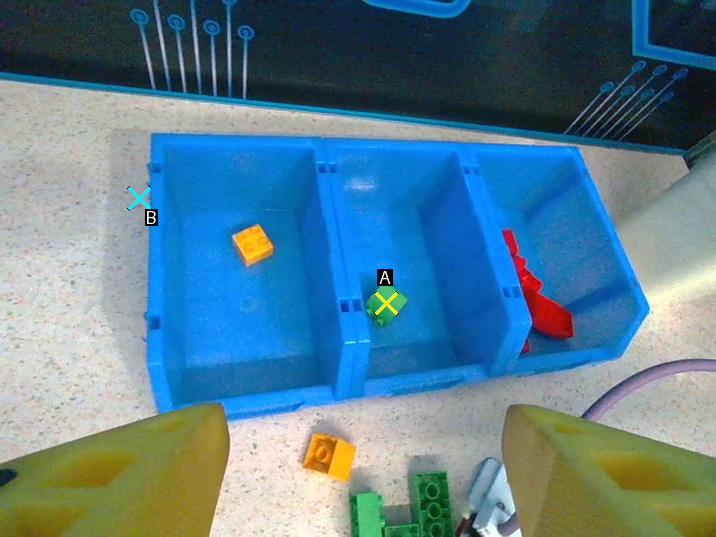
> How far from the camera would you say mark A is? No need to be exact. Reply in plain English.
It's about 45 cm away.
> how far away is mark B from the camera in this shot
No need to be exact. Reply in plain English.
47 cm, roughly.
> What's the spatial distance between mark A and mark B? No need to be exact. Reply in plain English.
roughly 29 cm
